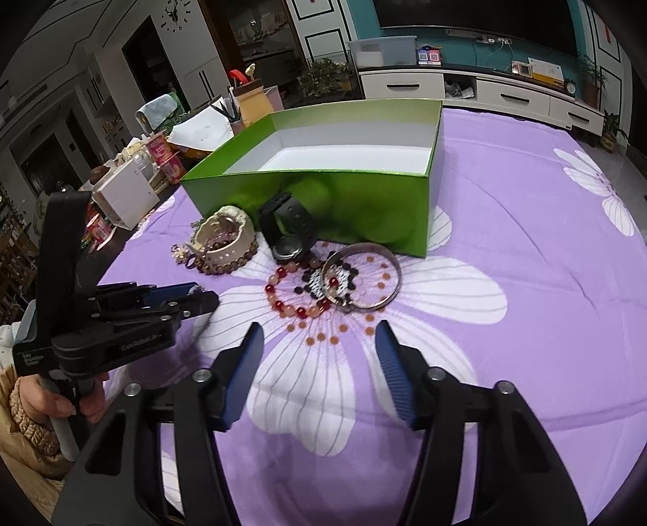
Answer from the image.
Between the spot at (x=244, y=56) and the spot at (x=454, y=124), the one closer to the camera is the spot at (x=454, y=124).
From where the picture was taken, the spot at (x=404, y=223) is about 6.6 inches away.
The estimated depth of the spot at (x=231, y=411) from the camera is 2.7 inches.
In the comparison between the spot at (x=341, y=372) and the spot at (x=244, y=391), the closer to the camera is the spot at (x=244, y=391).
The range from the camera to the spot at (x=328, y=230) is 8.4 inches.
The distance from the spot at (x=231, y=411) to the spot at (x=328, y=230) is 6.6 inches.
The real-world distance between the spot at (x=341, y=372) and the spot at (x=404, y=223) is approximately 4.3 inches.
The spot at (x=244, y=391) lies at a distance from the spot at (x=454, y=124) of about 18.7 inches.
